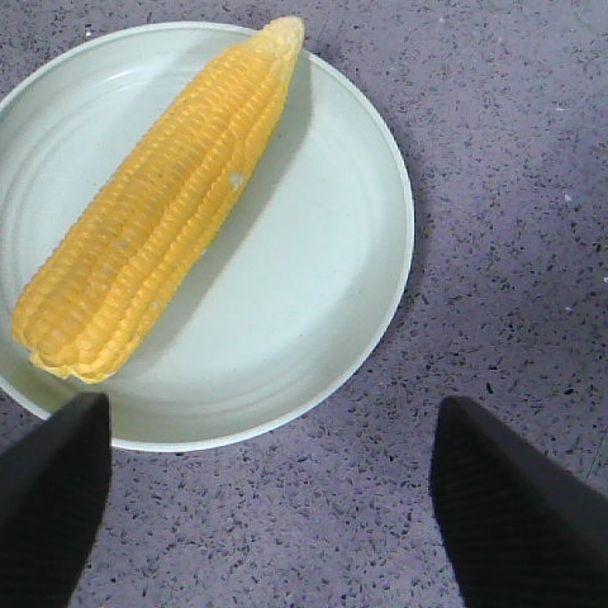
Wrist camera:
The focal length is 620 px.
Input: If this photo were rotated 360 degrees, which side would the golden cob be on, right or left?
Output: Left
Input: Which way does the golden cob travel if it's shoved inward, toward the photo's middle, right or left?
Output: Right
